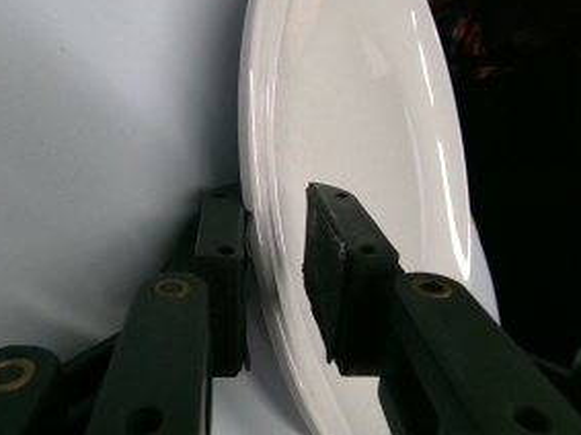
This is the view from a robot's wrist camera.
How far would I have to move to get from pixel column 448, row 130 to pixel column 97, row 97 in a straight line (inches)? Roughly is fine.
about 7 inches
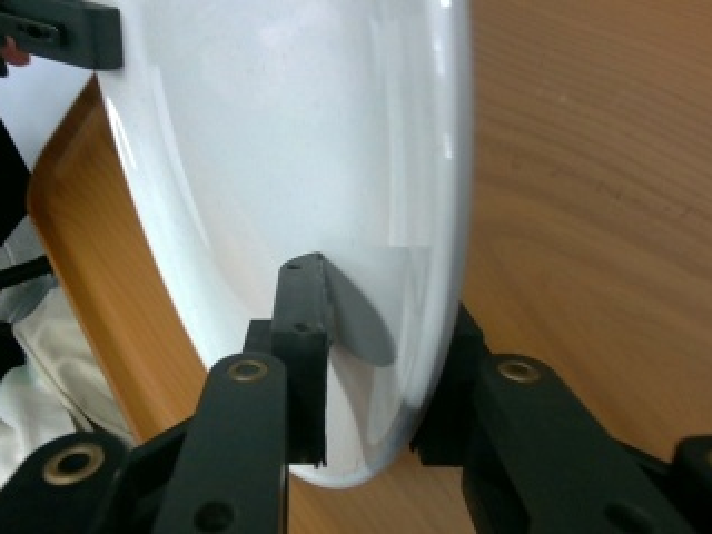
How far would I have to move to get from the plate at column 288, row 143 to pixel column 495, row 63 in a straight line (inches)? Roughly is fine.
about 3 inches
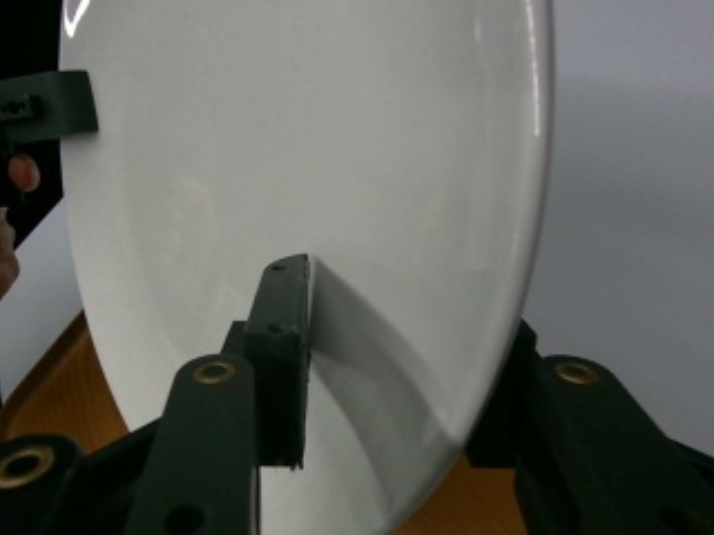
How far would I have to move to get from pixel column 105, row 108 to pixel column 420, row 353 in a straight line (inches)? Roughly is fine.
about 7 inches
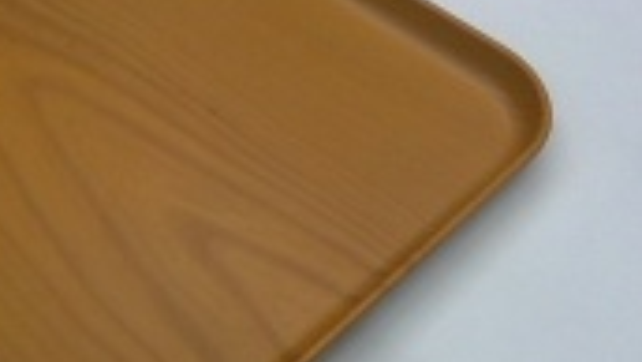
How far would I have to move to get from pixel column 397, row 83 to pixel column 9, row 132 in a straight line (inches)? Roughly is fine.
about 5 inches
